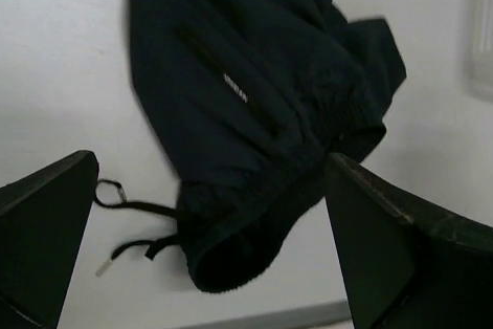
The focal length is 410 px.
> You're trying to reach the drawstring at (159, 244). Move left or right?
Left
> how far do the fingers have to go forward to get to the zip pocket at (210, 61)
24.0 cm
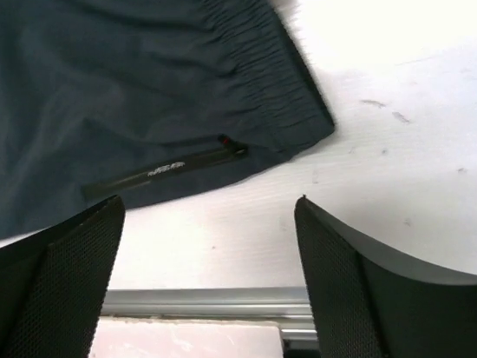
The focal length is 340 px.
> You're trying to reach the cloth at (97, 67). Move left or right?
Left
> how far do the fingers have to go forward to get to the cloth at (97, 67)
15.8 cm
